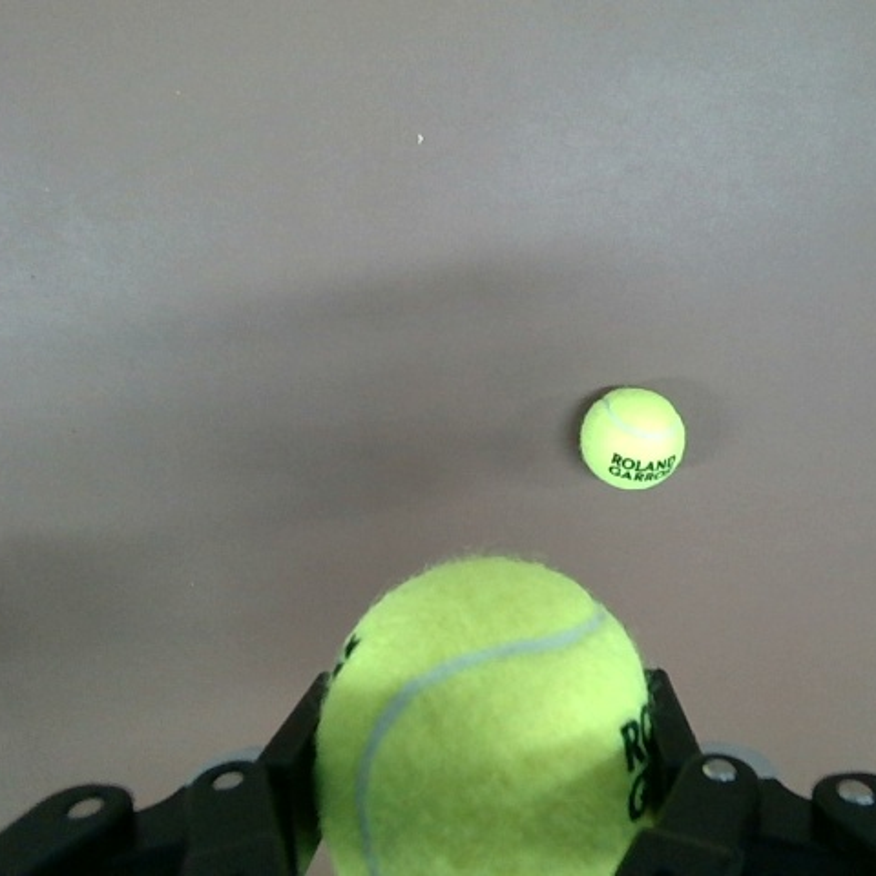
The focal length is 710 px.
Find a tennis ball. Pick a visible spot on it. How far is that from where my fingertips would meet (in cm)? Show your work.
Where the fingertips would meet: at (492, 698), depth ~ 16.4 cm
Tennis ball: at (484, 734), depth ~ 11.7 cm
Ahead = object depth - fingertip depth = 11.7 - 16.4 = -4.7 cm
Right of the fingertips ~ 0.2 cm
Down from the fingertips ~ -1.1 cm
Distance = sqrt(ahead**2 + right**2 + down**2) = sqrt((-4.7)**2 + 0.2**2 + (-1.1)**2) = 4.8 cm
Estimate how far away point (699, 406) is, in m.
0.492
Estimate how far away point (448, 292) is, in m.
0.472
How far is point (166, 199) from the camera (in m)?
0.458
